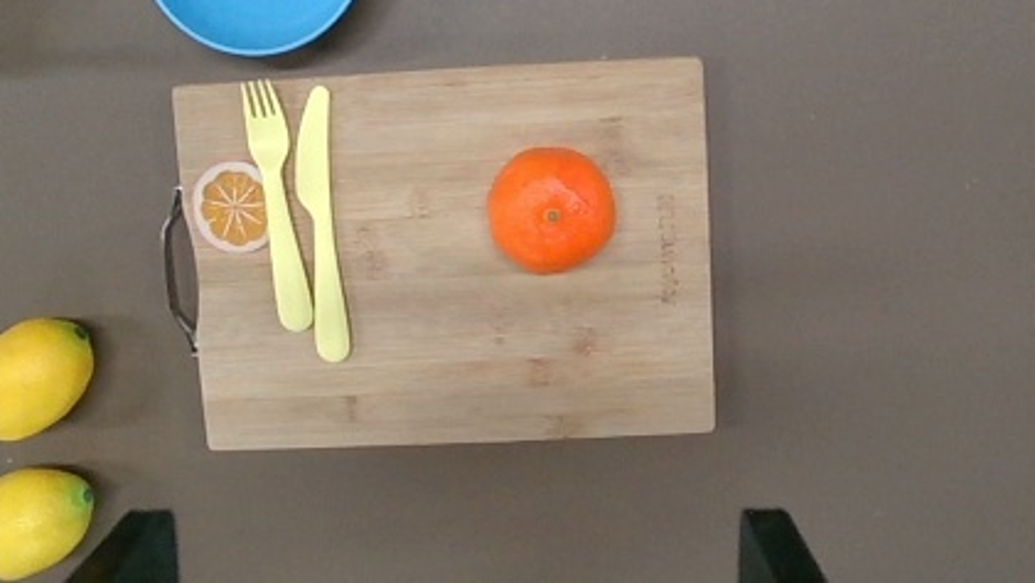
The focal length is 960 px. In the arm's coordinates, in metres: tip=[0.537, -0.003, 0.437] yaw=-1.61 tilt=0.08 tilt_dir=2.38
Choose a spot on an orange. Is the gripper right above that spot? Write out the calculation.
Orange: pixel (549, 202)
Where the gripper would land: (537, 184)
Error right in the image ≈ 0.006 m
Error up in the image ≈ -0.011 m
Image right, in the arm's axes = (cos(yaw), sin(yaw)) = (cos(-1.61), sin(-1.61)) = (-0.039, -0.999)
Image up, in the arm's axes = (-sin(yaw), cos(yaw)) = (0.999, -0.039)
Move = error right · image right + error up · image up = 0.006 · (-0.039, -0.999) + (-0.011) · (0.999, -0.039) = (-0.011, -0.006) m
Goal = tip + move = (0.537, -0.003) + (-0.011, -0.006) = (0.526, -0.009) m
Distance to move = √((-0.011)² + (-0.006)²) = 0.013 m
Lined up (within 0.02 m)? 0.013 < 0.02, so yes
